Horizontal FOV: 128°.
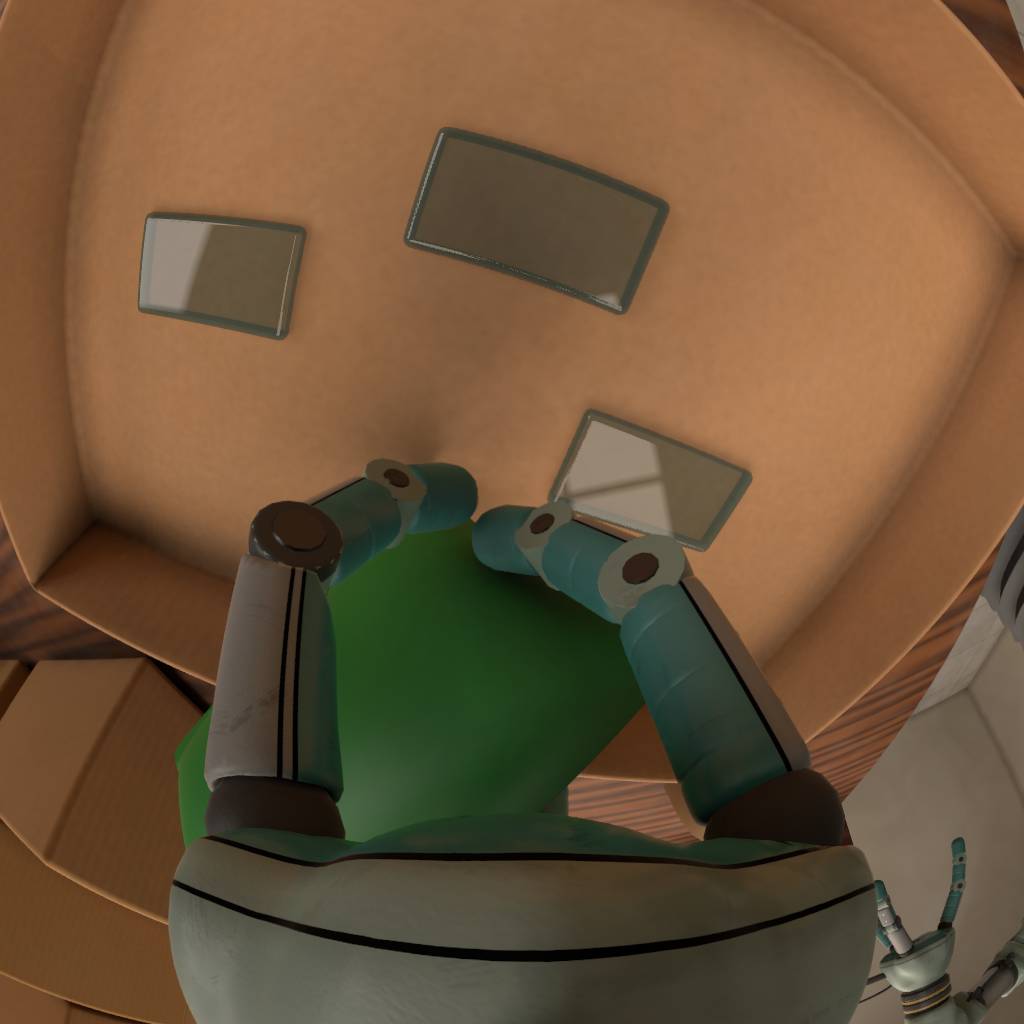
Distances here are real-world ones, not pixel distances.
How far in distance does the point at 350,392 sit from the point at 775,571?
246 millimetres

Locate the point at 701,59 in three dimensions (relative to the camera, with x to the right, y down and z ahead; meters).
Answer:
(0.072, -0.172, 0.102)

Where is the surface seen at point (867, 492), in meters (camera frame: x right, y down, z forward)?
(0.201, -0.011, 0.204)

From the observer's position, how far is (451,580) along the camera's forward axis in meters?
0.13

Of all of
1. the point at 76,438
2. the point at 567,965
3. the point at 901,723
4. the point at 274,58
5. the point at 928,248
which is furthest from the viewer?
the point at 901,723

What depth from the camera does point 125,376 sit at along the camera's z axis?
176 millimetres

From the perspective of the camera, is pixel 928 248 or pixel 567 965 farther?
pixel 928 248

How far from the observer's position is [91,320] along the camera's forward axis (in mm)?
157

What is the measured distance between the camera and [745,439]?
19.2cm

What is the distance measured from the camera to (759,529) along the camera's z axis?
0.22m

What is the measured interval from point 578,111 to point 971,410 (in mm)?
246

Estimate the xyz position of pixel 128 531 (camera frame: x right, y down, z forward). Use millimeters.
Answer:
(-262, 13, 235)

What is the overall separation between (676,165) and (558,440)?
0.13 metres

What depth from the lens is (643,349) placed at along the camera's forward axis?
173 millimetres

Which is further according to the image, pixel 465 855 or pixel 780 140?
pixel 780 140

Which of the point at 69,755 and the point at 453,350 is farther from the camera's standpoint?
the point at 69,755

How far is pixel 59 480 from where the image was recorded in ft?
0.61

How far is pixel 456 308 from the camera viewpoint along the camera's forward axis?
0.17 m

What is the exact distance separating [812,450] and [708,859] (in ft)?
0.72

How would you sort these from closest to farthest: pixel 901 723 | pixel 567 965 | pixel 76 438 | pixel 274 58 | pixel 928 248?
pixel 567 965
pixel 274 58
pixel 928 248
pixel 76 438
pixel 901 723

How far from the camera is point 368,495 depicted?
9.5 cm

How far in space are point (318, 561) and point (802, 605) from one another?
29.0cm

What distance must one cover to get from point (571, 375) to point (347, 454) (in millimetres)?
107
